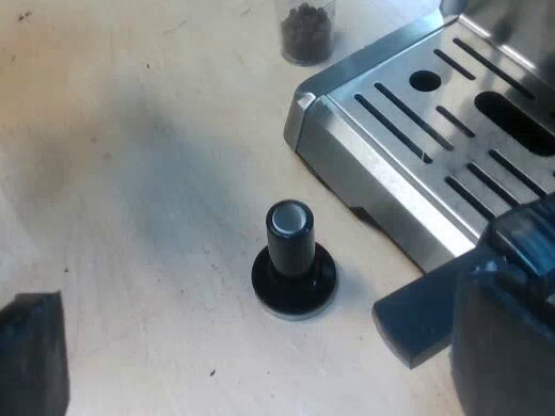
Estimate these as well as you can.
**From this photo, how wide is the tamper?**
around 1.8 inches

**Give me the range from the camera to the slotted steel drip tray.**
around 15.2 inches

